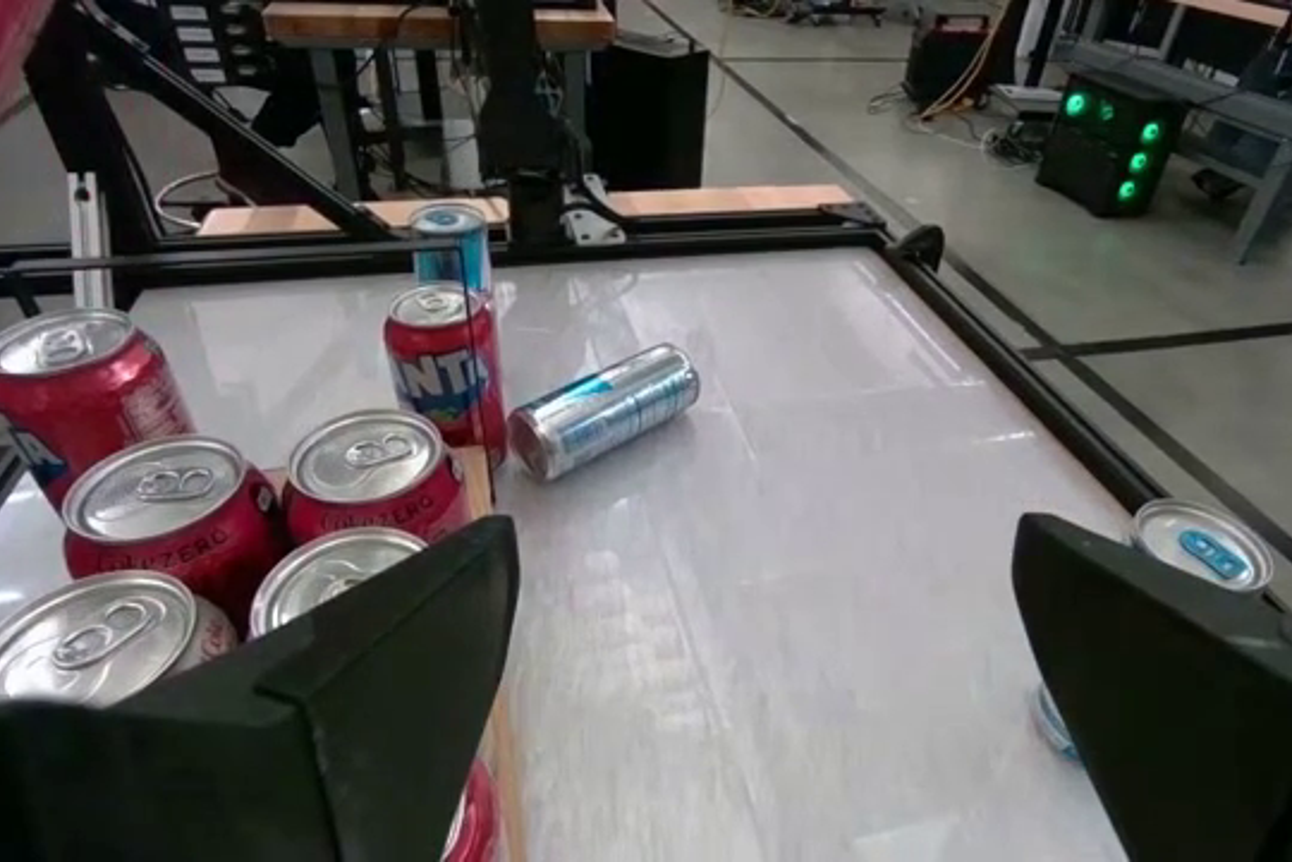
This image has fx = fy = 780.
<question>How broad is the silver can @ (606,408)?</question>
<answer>0.053 meters</answer>
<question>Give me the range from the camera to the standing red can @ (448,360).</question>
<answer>0.455 meters</answer>
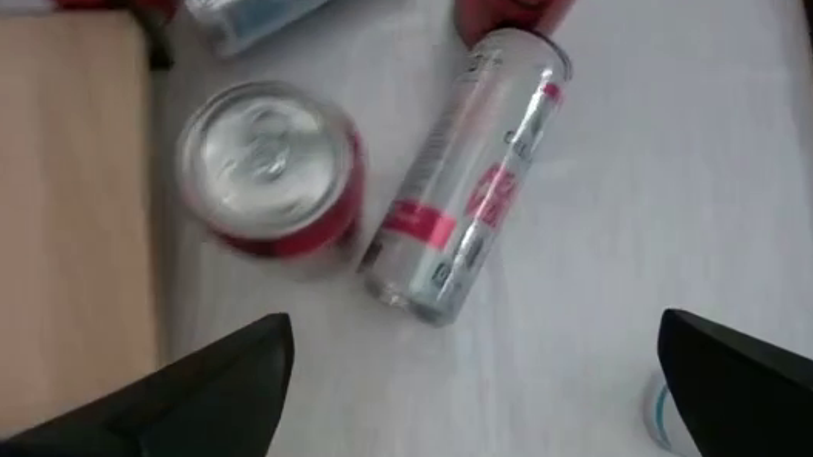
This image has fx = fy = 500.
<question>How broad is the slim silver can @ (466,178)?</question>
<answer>0.052 meters</answer>
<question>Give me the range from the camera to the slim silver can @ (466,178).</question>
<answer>0.241 meters</answer>
